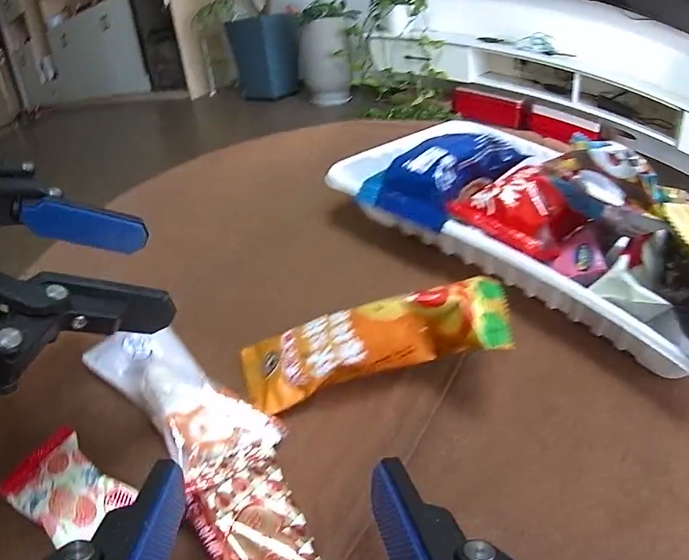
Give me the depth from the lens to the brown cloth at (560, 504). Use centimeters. 13.1 centimeters
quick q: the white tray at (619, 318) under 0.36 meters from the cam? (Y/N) Y
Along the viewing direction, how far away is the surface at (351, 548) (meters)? 0.124 meters
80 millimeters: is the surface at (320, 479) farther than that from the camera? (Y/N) Y
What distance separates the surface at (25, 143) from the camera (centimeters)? 267.6 centimeters
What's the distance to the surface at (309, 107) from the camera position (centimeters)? 219.5 centimeters
